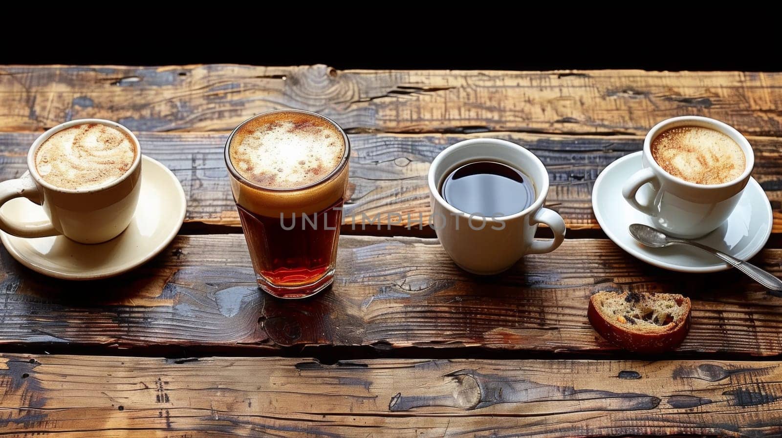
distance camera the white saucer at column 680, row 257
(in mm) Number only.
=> 822
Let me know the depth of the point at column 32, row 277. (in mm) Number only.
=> 817
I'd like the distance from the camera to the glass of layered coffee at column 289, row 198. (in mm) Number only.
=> 725
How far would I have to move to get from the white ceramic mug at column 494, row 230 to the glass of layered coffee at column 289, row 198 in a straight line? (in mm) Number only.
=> 148
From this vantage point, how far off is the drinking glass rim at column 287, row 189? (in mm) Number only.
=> 716
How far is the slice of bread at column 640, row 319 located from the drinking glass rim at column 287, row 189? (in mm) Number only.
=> 275
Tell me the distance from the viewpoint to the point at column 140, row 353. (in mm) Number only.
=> 784
